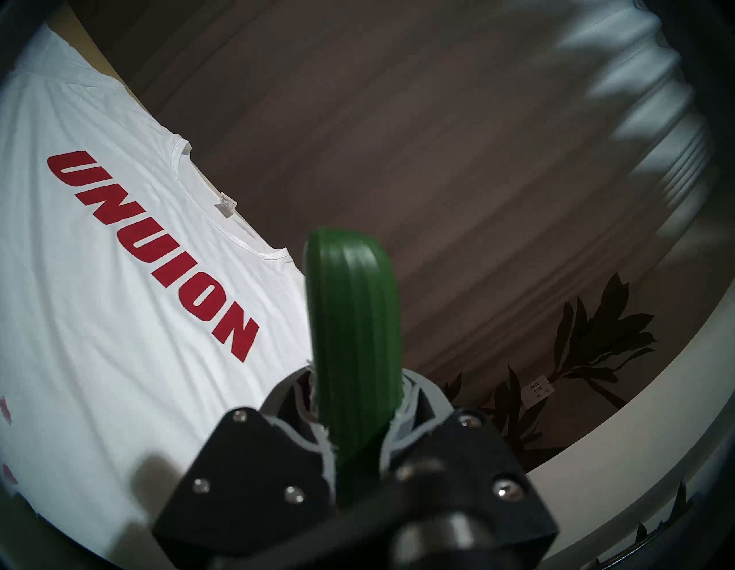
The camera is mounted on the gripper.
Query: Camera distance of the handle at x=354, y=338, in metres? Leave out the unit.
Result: 0.082
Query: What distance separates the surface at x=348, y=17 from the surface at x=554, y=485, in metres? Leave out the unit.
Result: 1.416
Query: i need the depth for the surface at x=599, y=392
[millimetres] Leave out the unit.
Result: 907
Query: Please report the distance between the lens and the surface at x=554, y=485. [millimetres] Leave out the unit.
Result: 527
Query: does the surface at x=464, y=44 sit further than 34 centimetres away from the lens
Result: yes
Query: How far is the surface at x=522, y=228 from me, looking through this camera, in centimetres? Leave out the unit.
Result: 104.7
